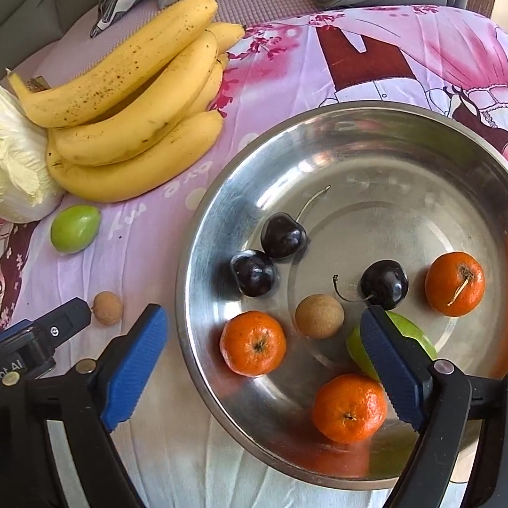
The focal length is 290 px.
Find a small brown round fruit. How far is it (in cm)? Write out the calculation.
Position in the image: (320, 315)
Endpoints: (295, 316), (344, 316)
Span in pixels = 344 - 295 = 49 px
True span ≈ 2.7 cm
Distance from the camera = focal length × true span / span in pixels = 290 × 2.7 / 49 = 16.0 cm
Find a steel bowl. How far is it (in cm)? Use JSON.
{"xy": [419, 188], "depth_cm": 17.7}
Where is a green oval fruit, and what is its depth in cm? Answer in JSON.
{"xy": [74, 228], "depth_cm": 20.9}
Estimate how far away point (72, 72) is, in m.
0.377
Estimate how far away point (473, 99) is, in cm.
18.7
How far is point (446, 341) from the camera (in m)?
0.141
